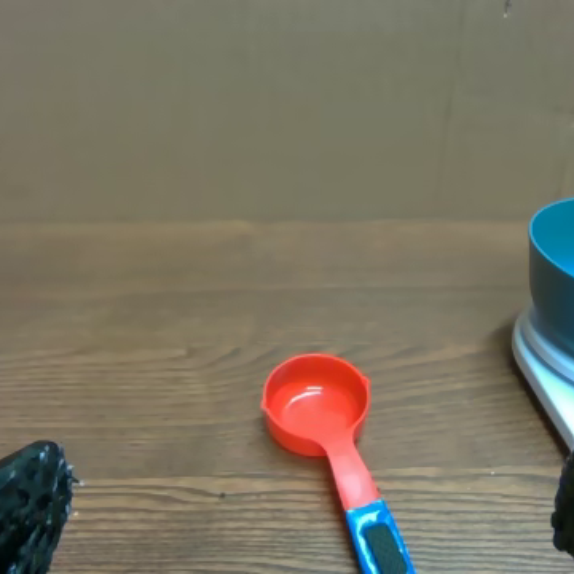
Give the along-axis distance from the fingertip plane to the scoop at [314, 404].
192 millimeters
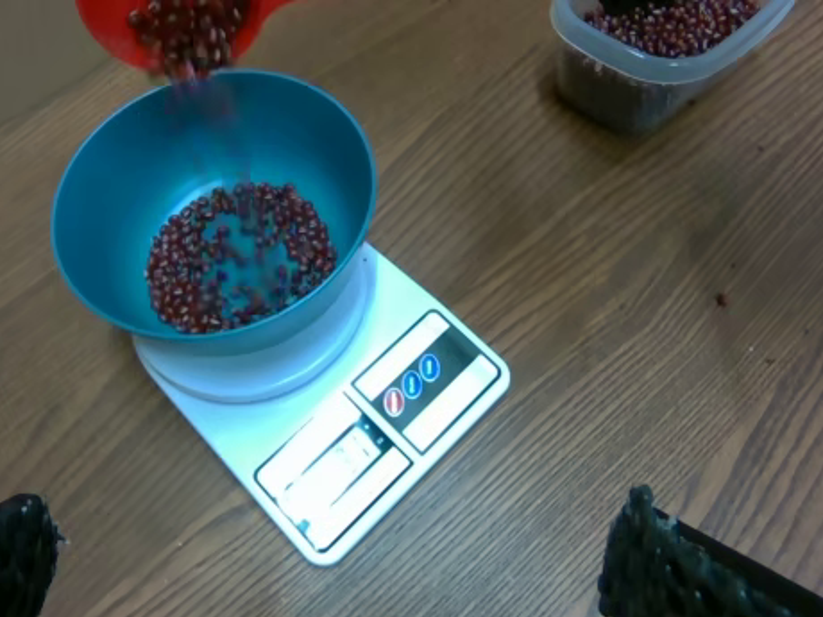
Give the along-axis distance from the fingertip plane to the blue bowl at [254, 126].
298 millimeters
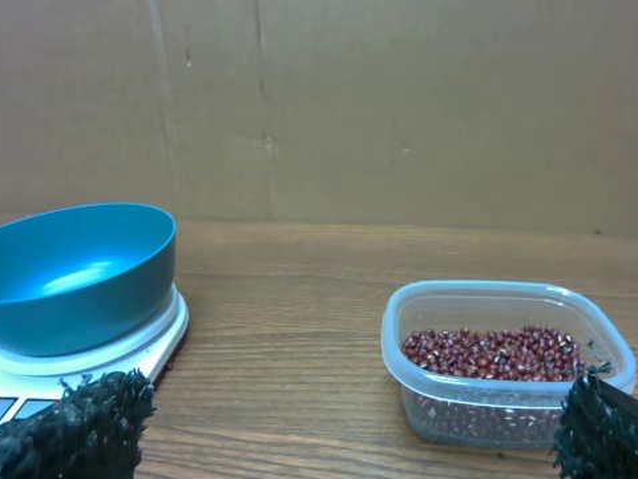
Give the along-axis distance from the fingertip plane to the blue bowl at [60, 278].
275 millimeters
